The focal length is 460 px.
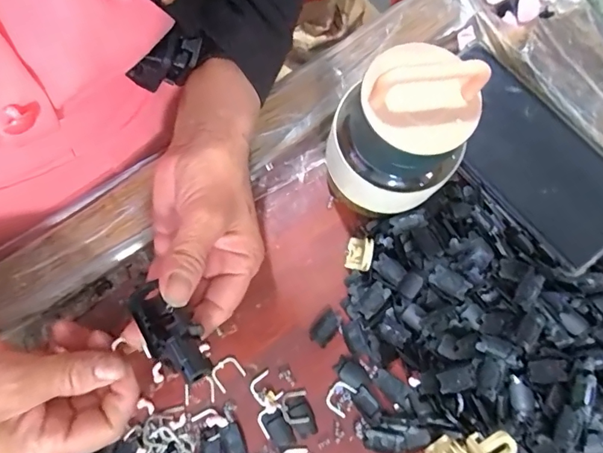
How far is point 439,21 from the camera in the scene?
34.6 cm

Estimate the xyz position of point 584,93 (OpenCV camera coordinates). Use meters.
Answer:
(0.197, -0.092, 0.320)

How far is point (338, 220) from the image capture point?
0.324 m

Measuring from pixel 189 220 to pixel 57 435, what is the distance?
119mm

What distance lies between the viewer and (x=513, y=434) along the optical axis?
0.890 ft

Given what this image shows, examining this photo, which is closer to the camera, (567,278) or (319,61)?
(567,278)

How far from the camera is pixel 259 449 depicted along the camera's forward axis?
0.941ft

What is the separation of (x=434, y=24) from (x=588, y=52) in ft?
0.361

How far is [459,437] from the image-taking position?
0.278 metres

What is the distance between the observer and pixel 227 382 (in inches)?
11.61

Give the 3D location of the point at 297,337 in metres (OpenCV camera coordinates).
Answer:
(-0.003, 0.074, 0.305)

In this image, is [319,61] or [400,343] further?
[319,61]

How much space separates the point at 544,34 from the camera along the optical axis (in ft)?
1.091

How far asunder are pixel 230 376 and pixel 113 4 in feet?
0.717

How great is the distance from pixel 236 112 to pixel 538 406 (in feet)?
0.816

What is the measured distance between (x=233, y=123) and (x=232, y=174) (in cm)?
3.5

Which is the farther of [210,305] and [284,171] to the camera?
[284,171]

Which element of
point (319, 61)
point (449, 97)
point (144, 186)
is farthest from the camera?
point (319, 61)

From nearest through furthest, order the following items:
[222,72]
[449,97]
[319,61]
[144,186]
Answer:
[449,97], [222,72], [144,186], [319,61]

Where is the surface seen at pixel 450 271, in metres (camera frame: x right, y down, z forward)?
(0.093, 0.028, 0.288)

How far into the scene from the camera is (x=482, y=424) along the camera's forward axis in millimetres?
273

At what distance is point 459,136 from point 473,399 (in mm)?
158

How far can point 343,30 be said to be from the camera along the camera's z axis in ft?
2.923
